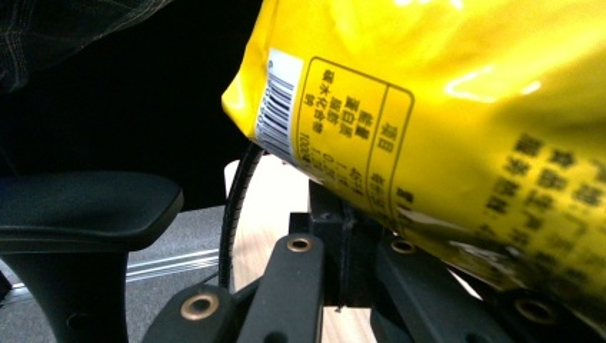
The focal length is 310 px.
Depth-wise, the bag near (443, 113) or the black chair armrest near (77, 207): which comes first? bag
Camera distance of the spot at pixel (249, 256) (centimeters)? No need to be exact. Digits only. 26
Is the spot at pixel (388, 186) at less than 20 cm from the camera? Yes
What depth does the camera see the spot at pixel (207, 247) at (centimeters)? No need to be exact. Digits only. 120
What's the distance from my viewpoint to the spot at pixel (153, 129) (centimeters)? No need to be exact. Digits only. 92
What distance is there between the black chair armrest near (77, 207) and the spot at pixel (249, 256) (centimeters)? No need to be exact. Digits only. 14
